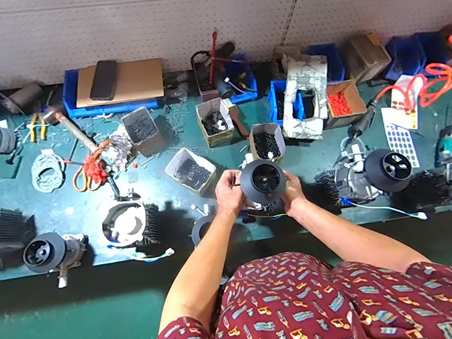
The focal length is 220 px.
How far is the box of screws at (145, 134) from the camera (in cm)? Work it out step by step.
Edges: (131, 111), (155, 153)
Actual size across the line of sight ≈ 18.1 cm
Size in the image = √((155 − 131)² + (153 − 111)²) = 48 px
Distance = focal length × actual size / size in the image = 220 × 18.1 / 48 = 83.0 cm
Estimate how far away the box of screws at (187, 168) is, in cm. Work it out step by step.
Edges: (171, 159), (209, 185)
Actual size across the line of sight ≈ 16.7 cm
Size in the image = √((209 − 171)² + (185 − 159)²) = 46 px
Distance = focal length × actual size / size in the image = 220 × 16.7 / 46 = 79.9 cm
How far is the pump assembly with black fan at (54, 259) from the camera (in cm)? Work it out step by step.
Edges: (88, 239), (58, 287)
Actual size across the line of sight ≈ 17.6 cm
Size in the image = √((88 − 58)² + (287 − 239)²) = 57 px
Distance = focal length × actual size / size in the image = 220 × 17.6 / 57 = 67.9 cm
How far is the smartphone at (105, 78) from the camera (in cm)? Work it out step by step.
Edges: (107, 60), (101, 100)
Actual size across the line of sight ≈ 15.6 cm
Size in the image = √((107 − 101)² + (100 − 60)²) = 40 px
Distance = focal length × actual size / size in the image = 220 × 15.6 / 40 = 85.8 cm
